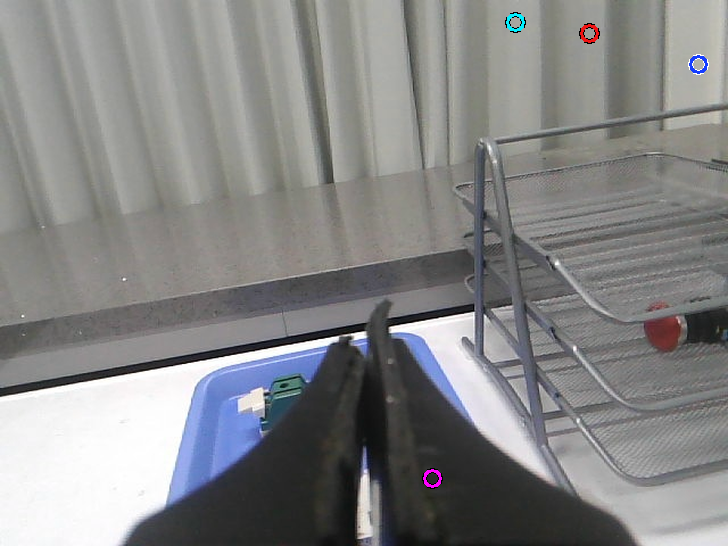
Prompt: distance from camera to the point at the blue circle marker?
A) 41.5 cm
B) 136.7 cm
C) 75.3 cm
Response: B

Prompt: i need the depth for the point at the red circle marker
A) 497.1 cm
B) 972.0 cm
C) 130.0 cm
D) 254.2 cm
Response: C

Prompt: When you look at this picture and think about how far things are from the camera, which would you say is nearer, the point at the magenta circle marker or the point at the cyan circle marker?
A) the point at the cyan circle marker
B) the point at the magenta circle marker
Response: B

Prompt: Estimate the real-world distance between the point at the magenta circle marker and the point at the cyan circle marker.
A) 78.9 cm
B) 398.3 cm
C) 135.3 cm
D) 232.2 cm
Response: C

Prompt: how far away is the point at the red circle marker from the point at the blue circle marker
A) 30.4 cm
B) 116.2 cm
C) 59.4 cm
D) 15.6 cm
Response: A

